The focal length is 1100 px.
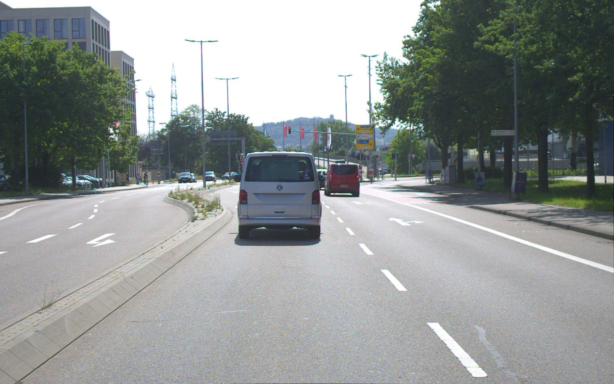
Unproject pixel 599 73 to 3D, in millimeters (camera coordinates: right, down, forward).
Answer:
(11566, -4475, 43044)

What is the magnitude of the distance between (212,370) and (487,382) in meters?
2.13

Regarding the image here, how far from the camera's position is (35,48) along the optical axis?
78286 mm

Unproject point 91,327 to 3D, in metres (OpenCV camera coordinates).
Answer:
(-2.03, 1.32, 10.42)

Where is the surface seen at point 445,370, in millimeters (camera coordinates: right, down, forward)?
(1096, 1410, 8525)

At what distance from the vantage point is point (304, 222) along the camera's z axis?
23258 mm

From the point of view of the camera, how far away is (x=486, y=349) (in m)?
9.63

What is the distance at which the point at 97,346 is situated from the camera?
9.68 meters

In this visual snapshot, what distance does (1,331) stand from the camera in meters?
10.7

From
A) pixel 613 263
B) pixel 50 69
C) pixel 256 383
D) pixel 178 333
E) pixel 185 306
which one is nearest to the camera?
pixel 256 383

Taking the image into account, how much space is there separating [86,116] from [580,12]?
1696 inches

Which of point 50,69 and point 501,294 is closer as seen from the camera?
point 501,294

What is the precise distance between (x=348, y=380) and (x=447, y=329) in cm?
287

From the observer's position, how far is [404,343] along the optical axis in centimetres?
987

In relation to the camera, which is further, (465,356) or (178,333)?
(178,333)

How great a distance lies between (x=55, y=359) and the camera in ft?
28.9

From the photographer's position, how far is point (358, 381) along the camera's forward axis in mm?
8052

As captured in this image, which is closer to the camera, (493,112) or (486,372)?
(486,372)

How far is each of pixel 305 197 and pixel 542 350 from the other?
45.8 ft

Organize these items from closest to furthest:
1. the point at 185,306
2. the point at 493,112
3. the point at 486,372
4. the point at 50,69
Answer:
the point at 486,372
the point at 185,306
the point at 493,112
the point at 50,69

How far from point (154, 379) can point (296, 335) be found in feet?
7.86

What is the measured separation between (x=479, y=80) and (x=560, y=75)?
9.45 m

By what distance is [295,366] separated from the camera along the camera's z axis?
887cm
